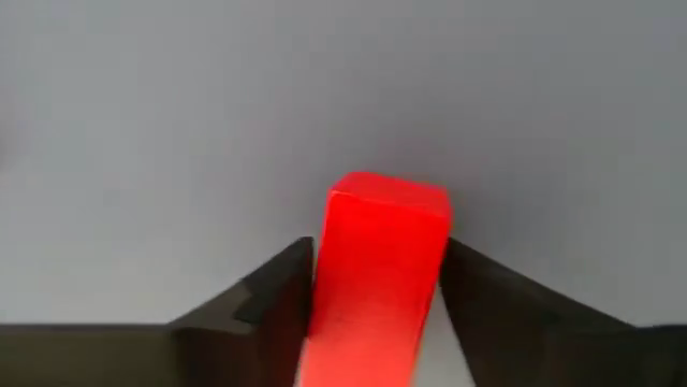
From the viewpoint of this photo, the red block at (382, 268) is 3.4 inches away.
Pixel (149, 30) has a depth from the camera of 4.4 inches.
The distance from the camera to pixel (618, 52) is 3.2 inches.
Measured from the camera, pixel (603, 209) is 3.6 inches away.
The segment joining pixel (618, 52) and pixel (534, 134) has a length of 1.0 inches.
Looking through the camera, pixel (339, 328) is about 3.6 inches away.
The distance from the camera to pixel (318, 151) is 4.2 inches.
